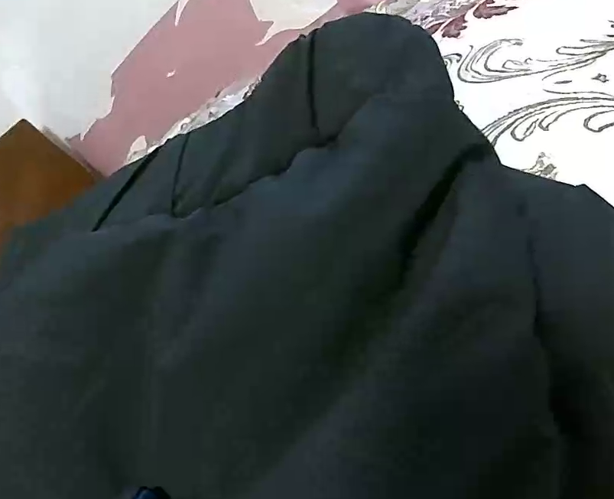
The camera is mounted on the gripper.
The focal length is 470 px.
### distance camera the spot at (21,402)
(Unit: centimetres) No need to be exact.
13

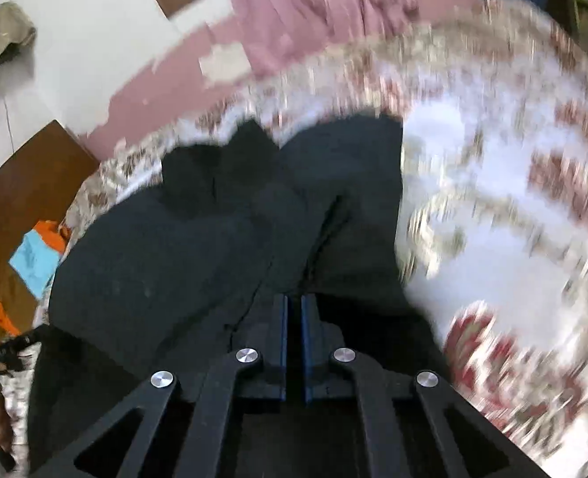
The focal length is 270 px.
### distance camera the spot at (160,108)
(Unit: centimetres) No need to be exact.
107

